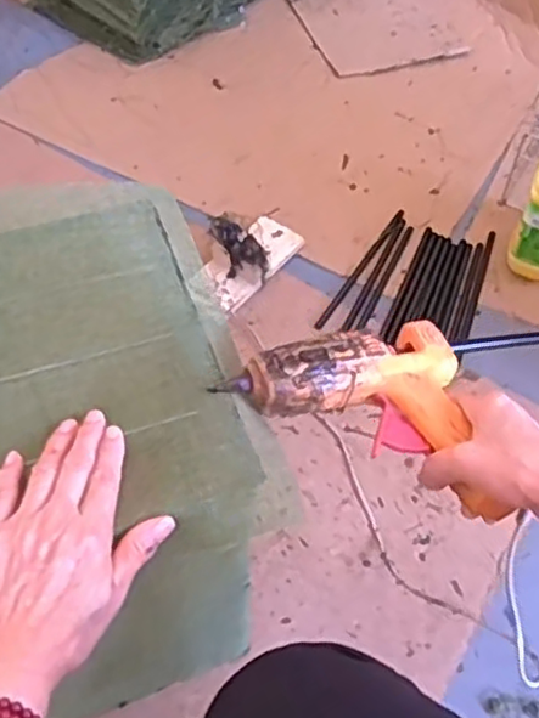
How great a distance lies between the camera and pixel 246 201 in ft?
3.984

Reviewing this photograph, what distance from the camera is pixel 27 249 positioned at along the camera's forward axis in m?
0.588

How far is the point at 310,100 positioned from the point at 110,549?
106.7cm

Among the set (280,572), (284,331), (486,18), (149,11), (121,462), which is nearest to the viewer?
(121,462)

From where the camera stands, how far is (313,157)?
128.0 centimetres

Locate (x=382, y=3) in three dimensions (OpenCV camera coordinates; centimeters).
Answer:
(22.0, -69.3, 149.9)

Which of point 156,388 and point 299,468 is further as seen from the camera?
point 299,468

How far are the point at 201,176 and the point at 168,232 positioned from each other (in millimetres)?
654

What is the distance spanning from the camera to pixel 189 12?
140.8 cm

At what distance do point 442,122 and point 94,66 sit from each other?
620mm

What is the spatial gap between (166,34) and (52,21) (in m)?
0.235

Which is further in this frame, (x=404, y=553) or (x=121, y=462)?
(x=404, y=553)

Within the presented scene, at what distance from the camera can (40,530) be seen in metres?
0.456

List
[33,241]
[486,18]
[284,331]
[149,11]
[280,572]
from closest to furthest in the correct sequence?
1. [33,241]
2. [280,572]
3. [284,331]
4. [149,11]
5. [486,18]

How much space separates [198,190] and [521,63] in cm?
66.8

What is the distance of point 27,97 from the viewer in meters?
1.336

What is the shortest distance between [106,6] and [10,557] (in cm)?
118.9

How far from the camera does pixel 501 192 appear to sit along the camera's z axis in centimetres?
121.5

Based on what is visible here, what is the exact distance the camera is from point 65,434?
51.3 cm

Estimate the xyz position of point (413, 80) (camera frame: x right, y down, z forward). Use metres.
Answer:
(0.257, -0.498, 1.384)

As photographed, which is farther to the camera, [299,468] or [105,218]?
[299,468]

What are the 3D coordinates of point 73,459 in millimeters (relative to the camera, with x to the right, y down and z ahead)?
(-120, 62, 493)

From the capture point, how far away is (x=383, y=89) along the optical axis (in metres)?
1.370
